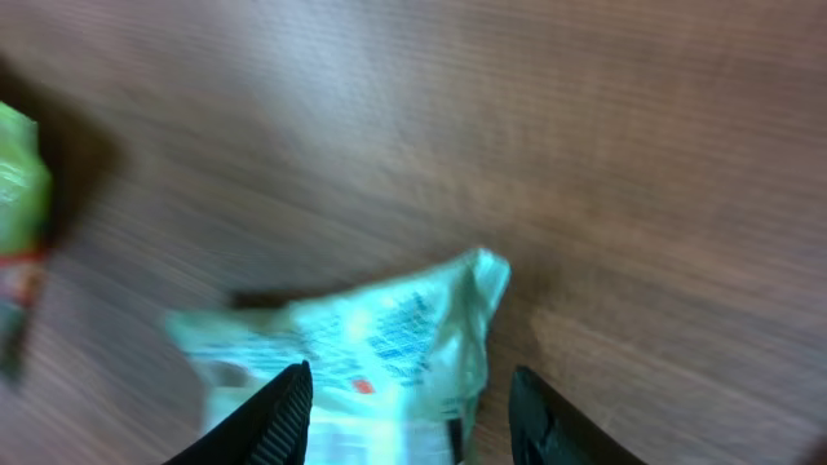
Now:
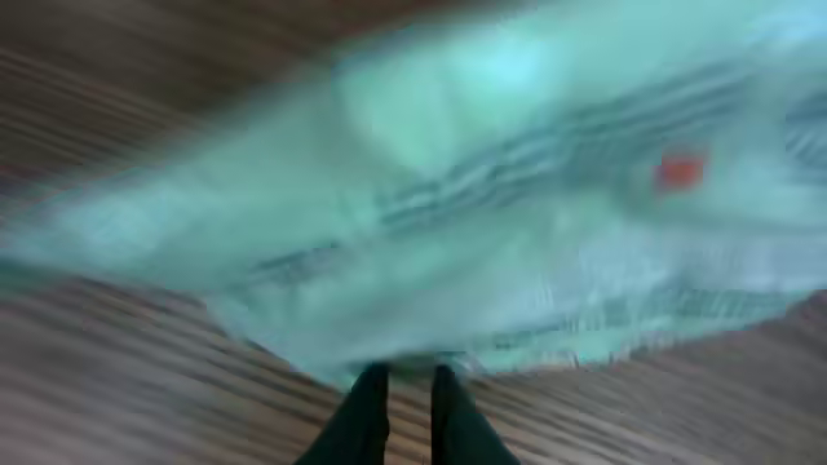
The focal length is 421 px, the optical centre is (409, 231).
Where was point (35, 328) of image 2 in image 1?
[143, 447]
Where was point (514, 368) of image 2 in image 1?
out of view
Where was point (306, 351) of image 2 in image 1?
out of view
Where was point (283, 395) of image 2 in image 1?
out of view
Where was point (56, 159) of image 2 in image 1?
[158, 354]
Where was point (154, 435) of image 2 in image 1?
out of view
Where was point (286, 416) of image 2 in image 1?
out of view
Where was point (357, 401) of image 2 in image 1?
on the gripper
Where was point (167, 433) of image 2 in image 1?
out of view
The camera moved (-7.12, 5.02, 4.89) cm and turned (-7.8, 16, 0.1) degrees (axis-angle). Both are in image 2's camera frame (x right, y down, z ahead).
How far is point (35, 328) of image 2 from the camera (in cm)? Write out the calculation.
Match in image 1: (143, 447)
Lens distortion: small
With the camera's turn undone = (143, 447) rotated by (7.8, -16, -0.1) degrees = (-34, 424)
Parallax in y = 424 − 328 = 96 px
Pixels from centre = 424 − 231 = 193 px
Depth = (focal length × move down − pixels from centre × move ahead) ÷ parallax = (421 × 5.02 − 193 × 4.89) ÷ 96 = (2113.42 − 943.77) ÷ 96 = 1169.65 ÷ 96 = 12.2 cm
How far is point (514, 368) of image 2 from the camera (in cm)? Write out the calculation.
Match in image 1: out of view, so can't triangulate
Depth ≈ 10.5 cm
